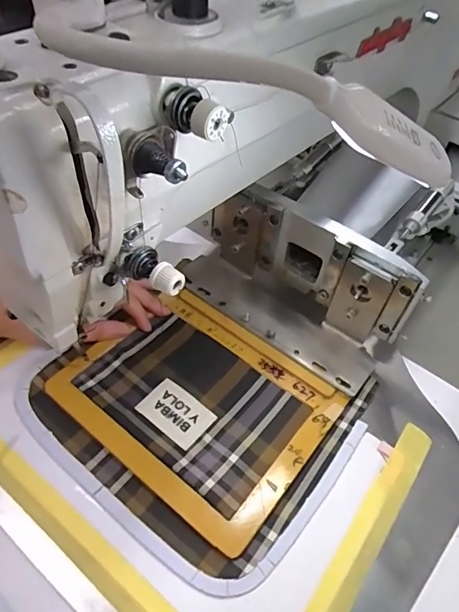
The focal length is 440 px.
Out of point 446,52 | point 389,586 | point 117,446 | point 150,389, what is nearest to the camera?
point 389,586

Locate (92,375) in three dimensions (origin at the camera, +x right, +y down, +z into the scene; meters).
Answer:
(-0.122, 0.063, 0.399)

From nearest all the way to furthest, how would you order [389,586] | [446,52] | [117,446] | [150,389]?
[389,586]
[117,446]
[150,389]
[446,52]

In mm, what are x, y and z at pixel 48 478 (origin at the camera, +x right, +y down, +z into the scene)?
(-139, 132, 341)

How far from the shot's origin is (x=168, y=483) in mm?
340

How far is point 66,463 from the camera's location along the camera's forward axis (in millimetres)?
348

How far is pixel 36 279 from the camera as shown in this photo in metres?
0.250

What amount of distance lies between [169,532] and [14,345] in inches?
8.53

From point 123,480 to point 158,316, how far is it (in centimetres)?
16.3

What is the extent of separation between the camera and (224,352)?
426mm

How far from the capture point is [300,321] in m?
0.460

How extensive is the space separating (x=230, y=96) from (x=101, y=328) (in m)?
0.231

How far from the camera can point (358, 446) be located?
376 mm

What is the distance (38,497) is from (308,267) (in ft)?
1.039

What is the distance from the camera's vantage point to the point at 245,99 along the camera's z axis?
30.1 centimetres

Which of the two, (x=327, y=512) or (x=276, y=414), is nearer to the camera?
(x=327, y=512)

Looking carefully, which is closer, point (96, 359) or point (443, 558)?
point (443, 558)

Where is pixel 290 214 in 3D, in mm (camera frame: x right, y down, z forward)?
(56, -84, 406)

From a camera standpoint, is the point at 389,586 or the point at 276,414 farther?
the point at 276,414

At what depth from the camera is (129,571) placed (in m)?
0.306

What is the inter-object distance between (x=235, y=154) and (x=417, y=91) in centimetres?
36.6

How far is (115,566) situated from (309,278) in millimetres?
300

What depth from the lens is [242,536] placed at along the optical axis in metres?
0.322
